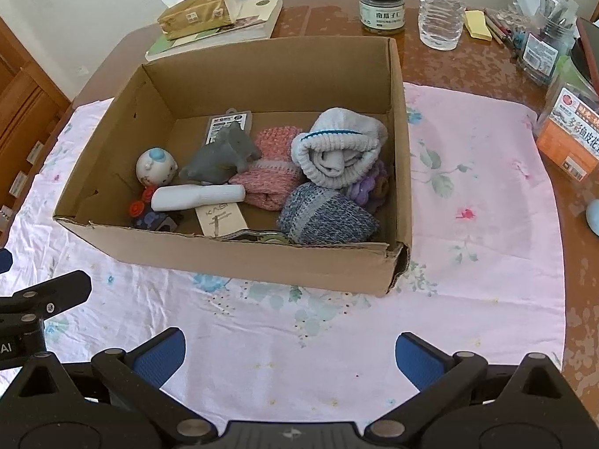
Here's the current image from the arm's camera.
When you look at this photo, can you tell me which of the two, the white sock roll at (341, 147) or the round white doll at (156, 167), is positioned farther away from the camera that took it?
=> The round white doll
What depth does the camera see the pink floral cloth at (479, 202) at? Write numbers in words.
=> Twenty-eight centimetres
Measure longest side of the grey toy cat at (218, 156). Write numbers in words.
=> Seven centimetres
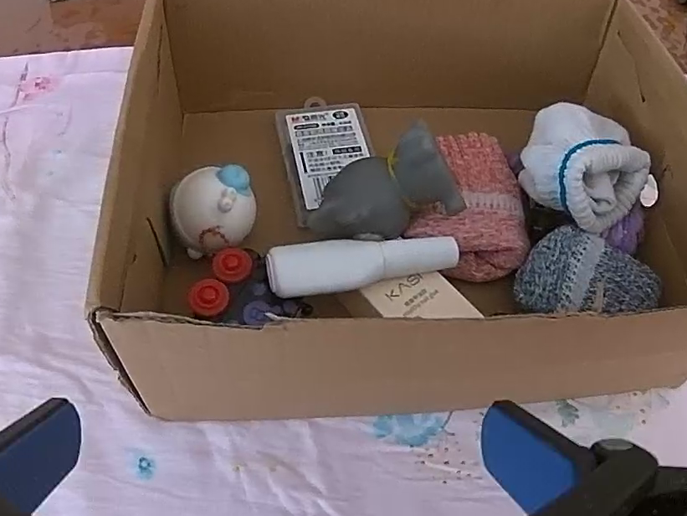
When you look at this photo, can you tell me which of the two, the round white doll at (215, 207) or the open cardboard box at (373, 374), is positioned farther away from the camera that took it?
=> The round white doll
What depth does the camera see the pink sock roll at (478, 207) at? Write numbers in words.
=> Thirty-two centimetres
